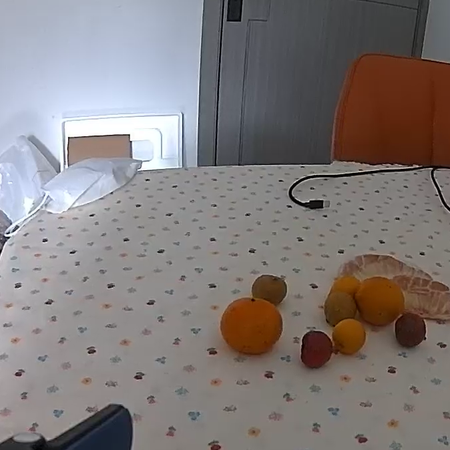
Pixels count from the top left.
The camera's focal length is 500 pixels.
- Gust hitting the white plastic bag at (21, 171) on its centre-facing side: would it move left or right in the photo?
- Left.
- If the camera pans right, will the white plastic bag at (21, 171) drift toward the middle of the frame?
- No.
